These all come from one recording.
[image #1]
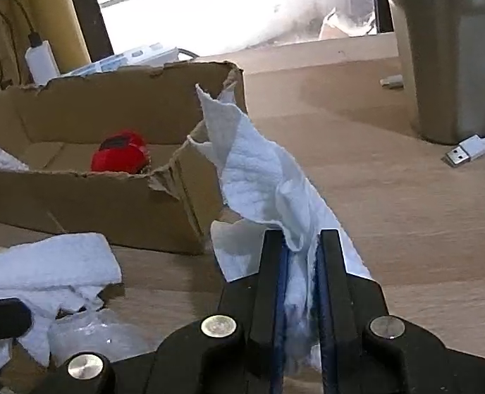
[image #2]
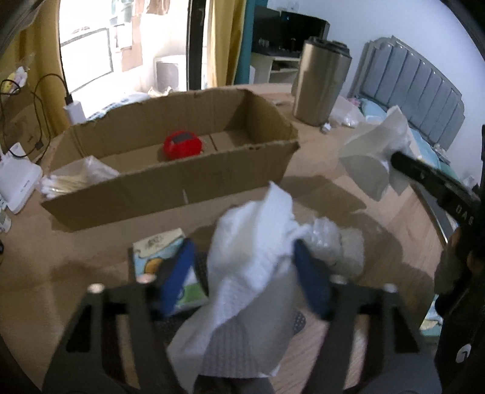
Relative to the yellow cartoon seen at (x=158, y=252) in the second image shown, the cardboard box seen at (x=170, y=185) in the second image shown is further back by 2.1 centimetres.
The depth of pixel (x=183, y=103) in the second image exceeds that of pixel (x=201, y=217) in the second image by 3.0 centimetres.
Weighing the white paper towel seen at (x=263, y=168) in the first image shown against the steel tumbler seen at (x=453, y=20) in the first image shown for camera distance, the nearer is the white paper towel.
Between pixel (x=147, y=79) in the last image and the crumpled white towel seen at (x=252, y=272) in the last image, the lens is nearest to the crumpled white towel seen at (x=252, y=272) in the last image.
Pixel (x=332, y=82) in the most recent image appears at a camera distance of 23.6 centimetres.
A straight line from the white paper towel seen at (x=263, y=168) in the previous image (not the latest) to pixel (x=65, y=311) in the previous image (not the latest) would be 14.0 centimetres long.
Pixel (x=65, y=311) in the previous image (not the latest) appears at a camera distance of 20.1 centimetres.
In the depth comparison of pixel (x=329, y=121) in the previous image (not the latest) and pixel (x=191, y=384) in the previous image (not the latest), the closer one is pixel (x=191, y=384) in the previous image (not the latest).
